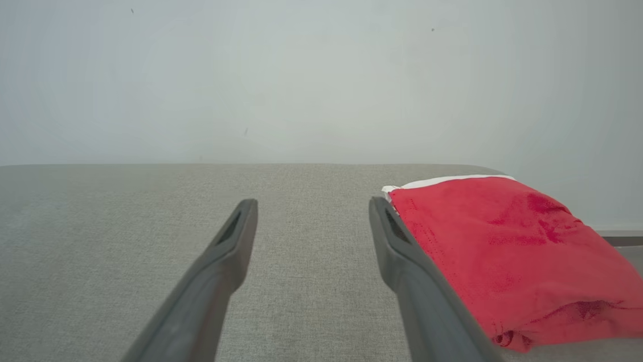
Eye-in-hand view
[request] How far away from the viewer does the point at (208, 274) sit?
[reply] 7.3 cm
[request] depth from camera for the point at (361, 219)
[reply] 33.0 cm
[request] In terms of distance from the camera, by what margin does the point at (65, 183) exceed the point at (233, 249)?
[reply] 32.9 cm
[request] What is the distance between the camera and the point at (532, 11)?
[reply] 50.7 cm
